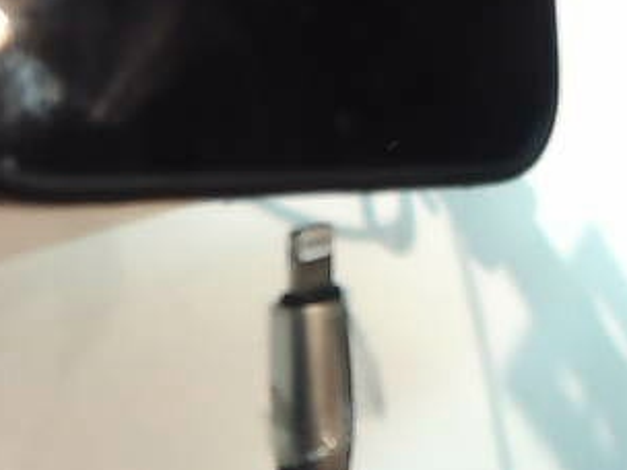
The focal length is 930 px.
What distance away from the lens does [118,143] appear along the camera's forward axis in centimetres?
8.4

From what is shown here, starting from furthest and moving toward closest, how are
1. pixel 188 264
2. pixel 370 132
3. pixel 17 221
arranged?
pixel 188 264
pixel 17 221
pixel 370 132

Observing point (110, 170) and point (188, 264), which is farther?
point (188, 264)

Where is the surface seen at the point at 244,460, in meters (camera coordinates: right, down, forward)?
(-0.015, 0.051, 0.218)

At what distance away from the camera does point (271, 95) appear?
94 millimetres

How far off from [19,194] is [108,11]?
1.8 cm

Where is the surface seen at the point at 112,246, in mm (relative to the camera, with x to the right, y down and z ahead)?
(-44, 2, 214)

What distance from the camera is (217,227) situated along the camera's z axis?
0.236 m

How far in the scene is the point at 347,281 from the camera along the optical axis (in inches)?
10.26

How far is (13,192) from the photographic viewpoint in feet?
0.261

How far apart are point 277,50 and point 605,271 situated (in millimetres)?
293

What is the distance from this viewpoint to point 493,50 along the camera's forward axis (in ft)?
0.369

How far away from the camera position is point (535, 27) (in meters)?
0.117

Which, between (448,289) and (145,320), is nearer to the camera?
(145,320)

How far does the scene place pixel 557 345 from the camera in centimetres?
32.1

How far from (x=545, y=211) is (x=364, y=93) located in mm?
258

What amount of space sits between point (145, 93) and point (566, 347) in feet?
0.868

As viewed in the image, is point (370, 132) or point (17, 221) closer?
point (370, 132)

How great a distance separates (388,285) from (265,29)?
18.3cm

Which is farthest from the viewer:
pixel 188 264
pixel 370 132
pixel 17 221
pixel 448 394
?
pixel 448 394

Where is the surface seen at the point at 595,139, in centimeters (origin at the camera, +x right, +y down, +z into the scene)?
(12.1, -4.1, 39.4)

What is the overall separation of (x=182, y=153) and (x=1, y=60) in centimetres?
1.7

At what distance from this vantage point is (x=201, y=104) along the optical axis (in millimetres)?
89
